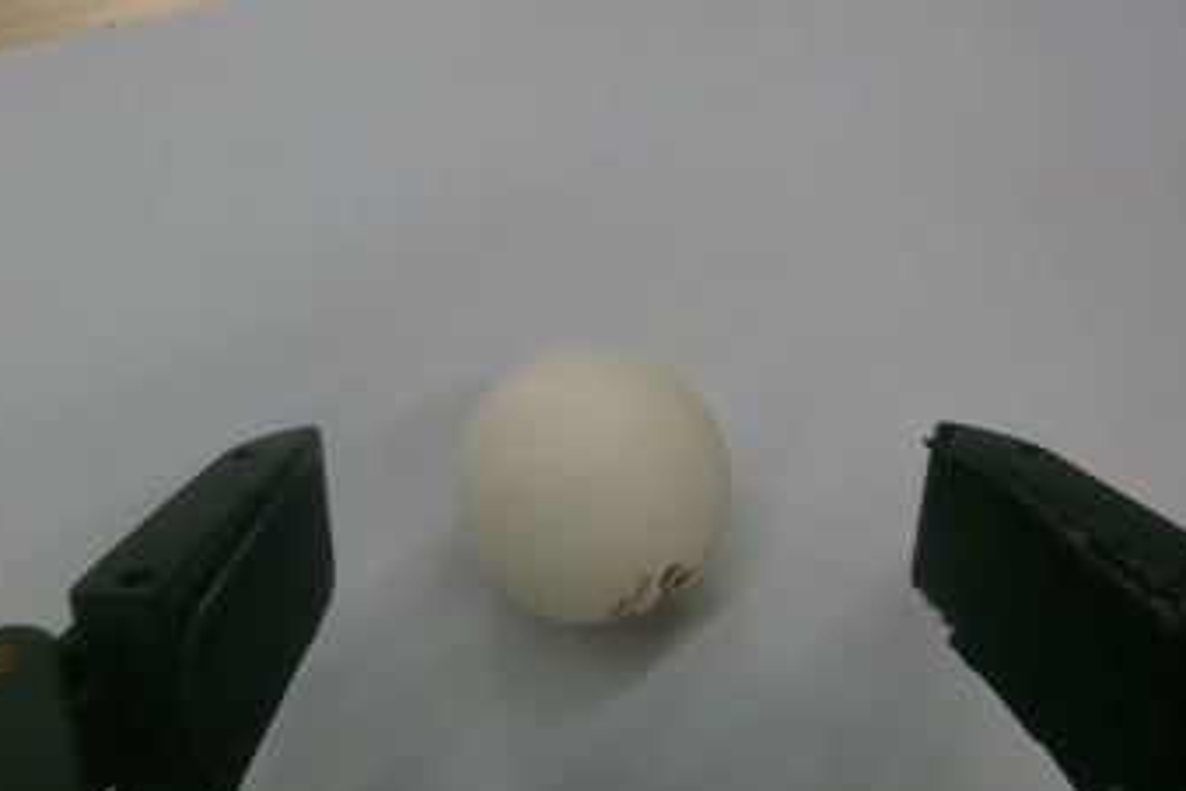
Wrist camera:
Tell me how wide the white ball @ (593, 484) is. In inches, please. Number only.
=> 1.4
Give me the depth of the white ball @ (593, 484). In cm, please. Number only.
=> 9.7
